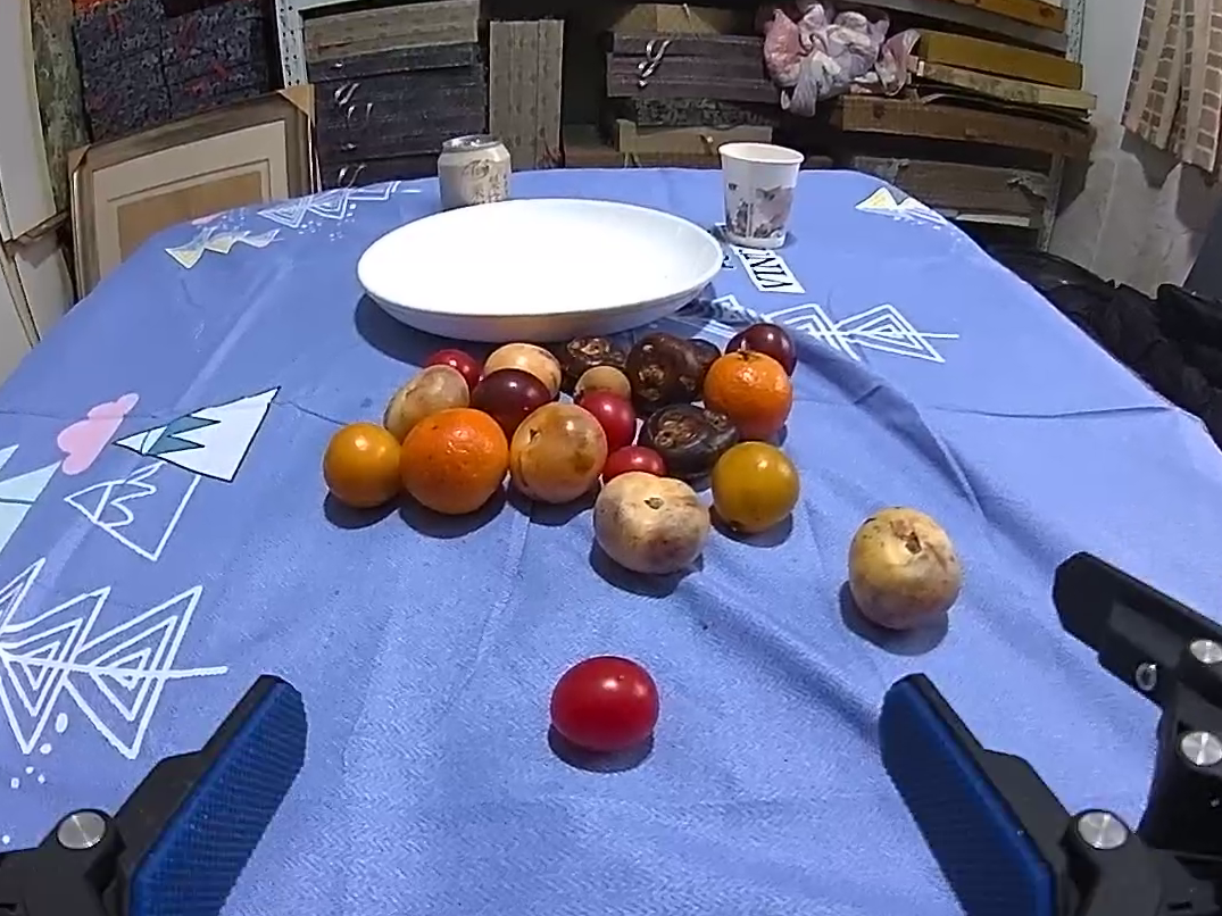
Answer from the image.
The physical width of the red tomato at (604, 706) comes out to 33 millimeters.
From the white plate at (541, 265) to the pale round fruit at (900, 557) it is 378 millimeters.
